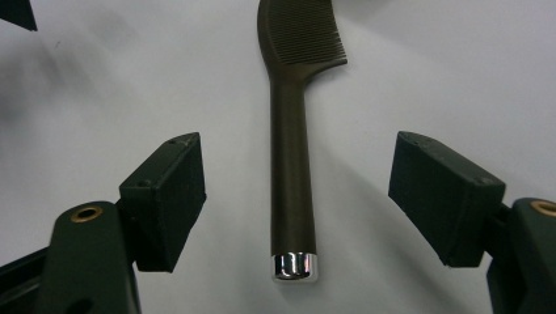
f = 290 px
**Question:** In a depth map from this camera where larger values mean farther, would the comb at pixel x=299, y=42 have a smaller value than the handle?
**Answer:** no

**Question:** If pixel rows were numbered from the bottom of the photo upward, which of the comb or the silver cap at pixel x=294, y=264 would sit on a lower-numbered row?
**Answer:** the silver cap

